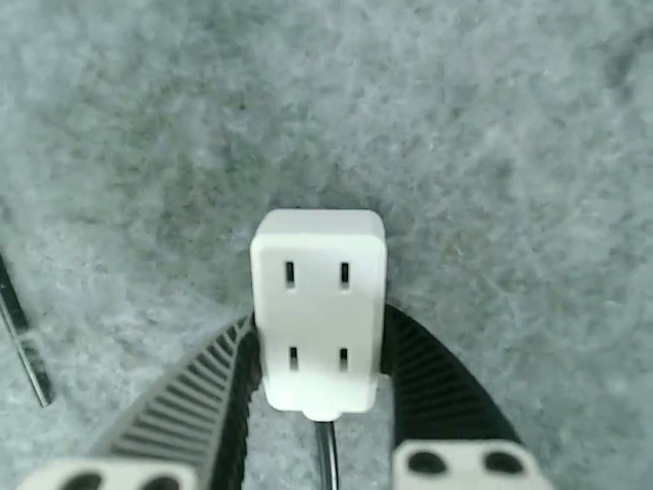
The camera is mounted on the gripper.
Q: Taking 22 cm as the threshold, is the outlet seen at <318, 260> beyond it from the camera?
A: no
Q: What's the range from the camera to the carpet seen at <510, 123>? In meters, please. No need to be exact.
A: approximately 0.11 m
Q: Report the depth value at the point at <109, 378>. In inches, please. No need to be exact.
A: approximately 6 in
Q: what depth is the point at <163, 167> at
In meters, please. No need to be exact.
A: approximately 0.12 m
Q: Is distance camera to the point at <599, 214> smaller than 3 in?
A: no
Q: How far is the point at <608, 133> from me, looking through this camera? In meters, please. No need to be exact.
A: approximately 0.11 m
